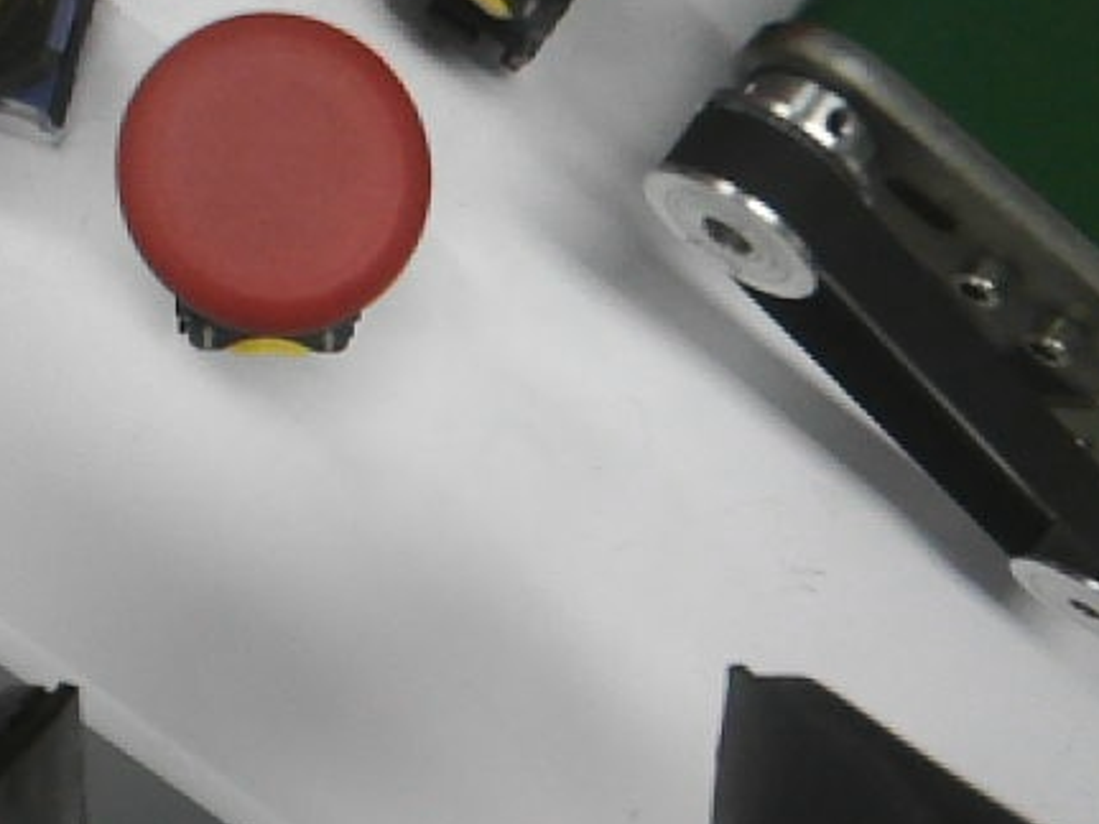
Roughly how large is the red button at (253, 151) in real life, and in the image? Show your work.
Actual size ≈ 3.8 cm
Edge pixels: (161, 59), (387, 285)
Apparent size = sqrt((387 - 161)^2 + (285 - 59)^2) = 320 px
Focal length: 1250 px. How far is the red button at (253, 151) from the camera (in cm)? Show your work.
Depth = focal length * actual size / apparent size = 1250 * 3.8 / 320 = 14.8 cm
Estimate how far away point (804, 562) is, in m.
0.241
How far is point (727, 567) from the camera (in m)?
0.239
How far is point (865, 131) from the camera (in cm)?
16.6
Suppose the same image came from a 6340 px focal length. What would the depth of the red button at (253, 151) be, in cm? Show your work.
Depth = focal length * actual size / apparent size = 6340 * 3.8 / 320 = 75.3 cm
